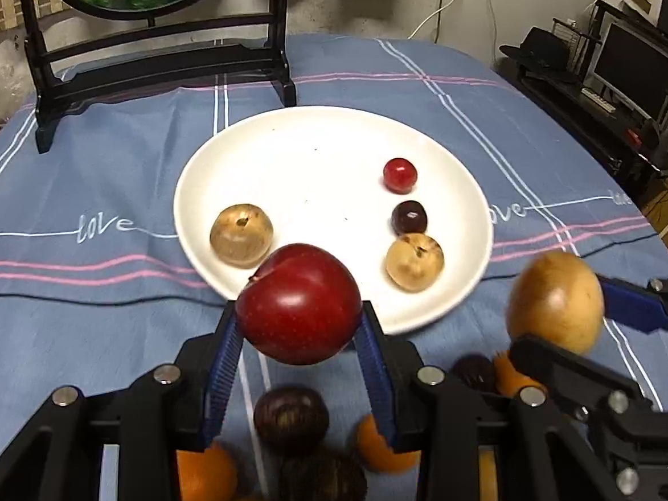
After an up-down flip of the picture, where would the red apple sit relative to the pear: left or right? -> left
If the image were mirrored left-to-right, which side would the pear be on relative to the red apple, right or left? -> left
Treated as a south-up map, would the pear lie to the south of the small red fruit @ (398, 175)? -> no
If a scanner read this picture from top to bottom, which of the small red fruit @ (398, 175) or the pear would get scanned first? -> the small red fruit
